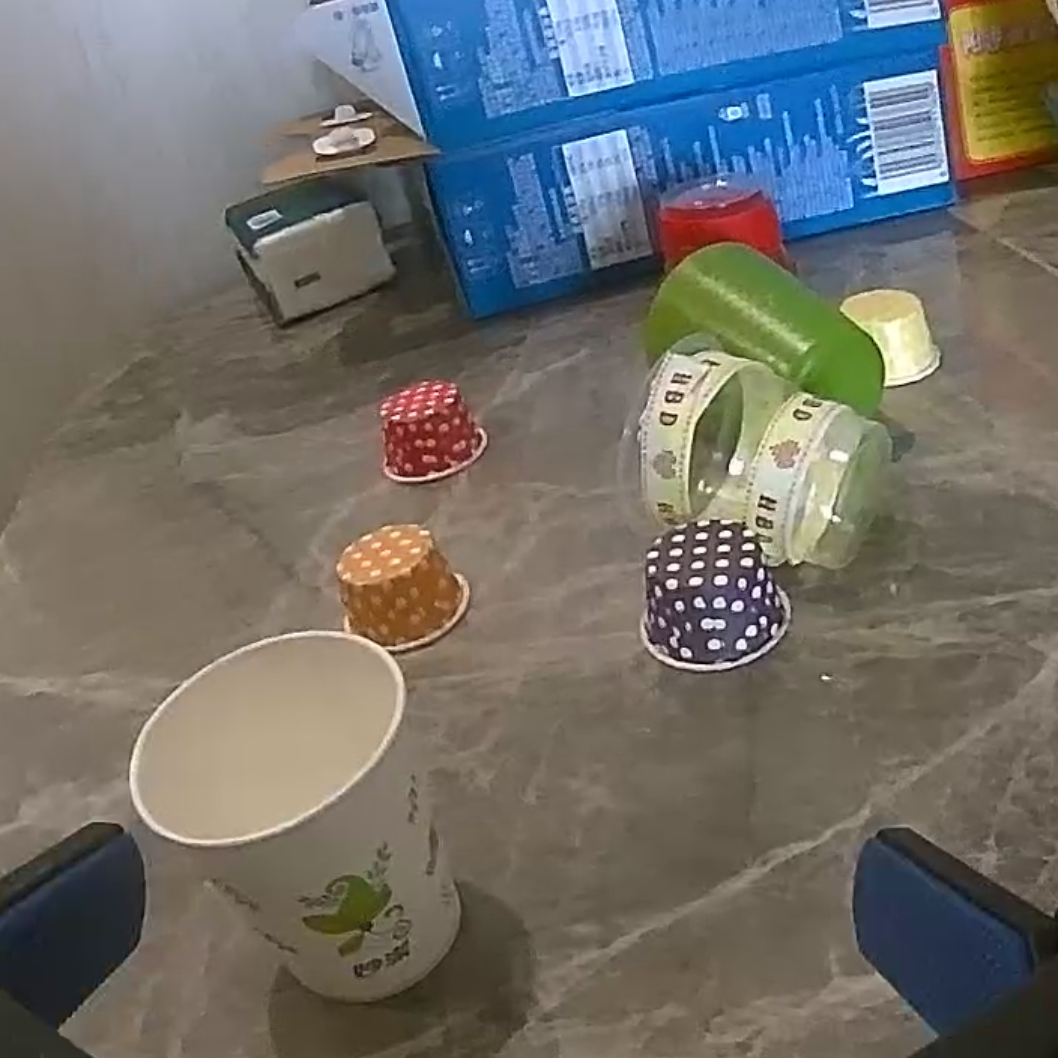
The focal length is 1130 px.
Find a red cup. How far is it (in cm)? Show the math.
Location: (426, 427)
Endpoints: (429, 380), (436, 478)
Size in the image = sqrt((436 - 429)^2 + (478 - 380)^2) = 98 px
Real size: about 4.5 cm
Depth = focal length * real size / size in the image = 1130 * 4.5 / 98 = 51.9 cm
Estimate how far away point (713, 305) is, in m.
0.426
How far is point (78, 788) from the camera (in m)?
0.388
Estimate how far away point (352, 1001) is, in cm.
28.1
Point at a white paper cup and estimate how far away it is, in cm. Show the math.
Location: (275, 773)
Endpoints: (244, 647), (333, 998)
Size in the image = sqrt((333 - 244)^2 + (998 - 647)^2) = 362 px
Real size: about 9.5 cm
Depth = focal length * real size / size in the image = 1130 * 9.5 / 362 = 29.7 cm
